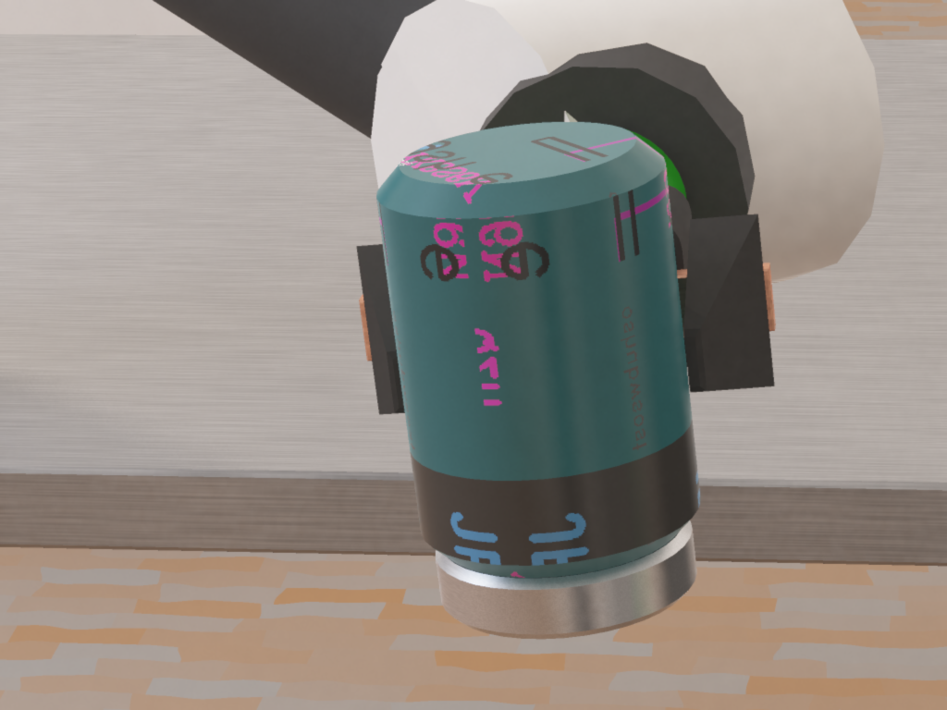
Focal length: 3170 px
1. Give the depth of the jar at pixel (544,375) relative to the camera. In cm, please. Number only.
70.0
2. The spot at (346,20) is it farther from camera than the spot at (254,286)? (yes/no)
no
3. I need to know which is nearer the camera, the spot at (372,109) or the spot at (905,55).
spot at (372,109)
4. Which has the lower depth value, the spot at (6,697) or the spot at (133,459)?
spot at (133,459)
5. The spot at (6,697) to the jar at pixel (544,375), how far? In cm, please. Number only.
187.8
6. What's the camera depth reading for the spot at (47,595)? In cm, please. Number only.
271.1
